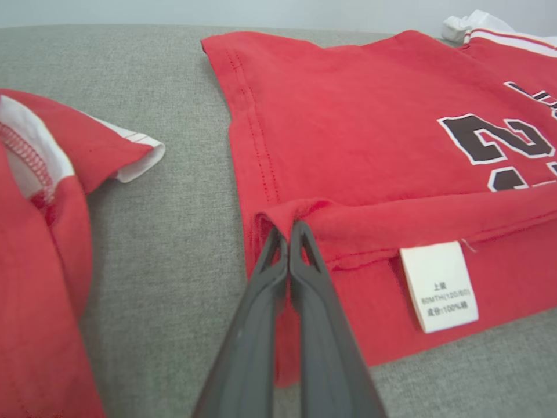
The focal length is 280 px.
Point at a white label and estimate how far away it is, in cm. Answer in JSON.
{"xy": [444, 299], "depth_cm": 10.9}
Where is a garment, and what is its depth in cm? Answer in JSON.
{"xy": [387, 129], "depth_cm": 17.3}
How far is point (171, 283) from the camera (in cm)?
11.1
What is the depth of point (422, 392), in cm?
10.0
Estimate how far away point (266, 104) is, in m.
0.165
